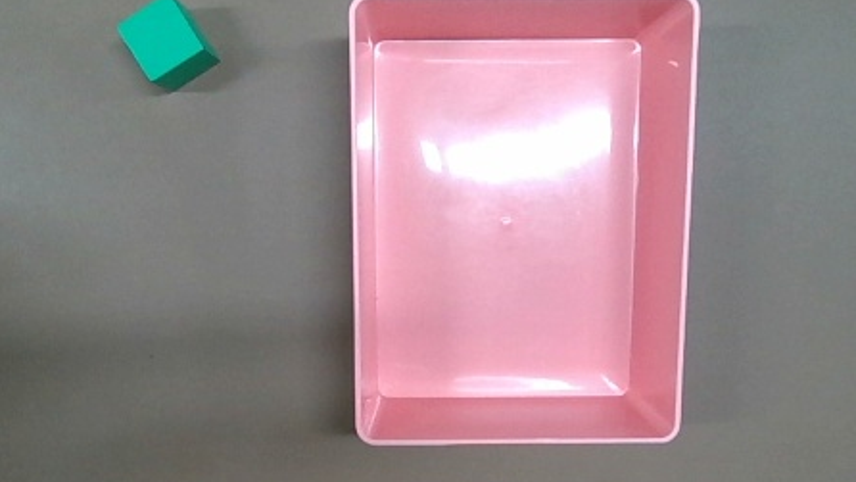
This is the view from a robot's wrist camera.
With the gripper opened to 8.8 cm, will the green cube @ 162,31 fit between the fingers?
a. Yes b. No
a. Yes

